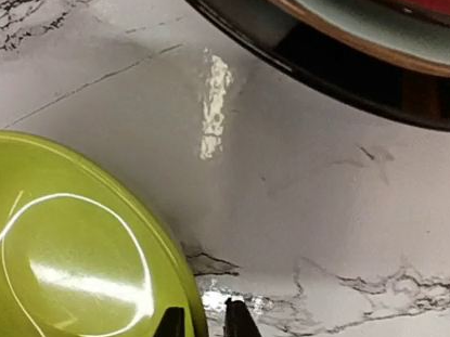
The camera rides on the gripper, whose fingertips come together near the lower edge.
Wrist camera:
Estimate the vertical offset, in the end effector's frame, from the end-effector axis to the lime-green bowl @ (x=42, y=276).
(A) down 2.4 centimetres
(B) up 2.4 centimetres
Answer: A
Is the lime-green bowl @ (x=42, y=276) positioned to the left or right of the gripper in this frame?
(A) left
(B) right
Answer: A
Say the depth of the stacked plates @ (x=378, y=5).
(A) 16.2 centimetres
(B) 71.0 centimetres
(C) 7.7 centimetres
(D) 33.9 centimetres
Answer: C
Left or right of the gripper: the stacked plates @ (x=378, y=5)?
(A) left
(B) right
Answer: B
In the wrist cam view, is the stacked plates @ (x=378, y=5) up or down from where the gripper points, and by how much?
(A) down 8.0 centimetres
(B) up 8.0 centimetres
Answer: B
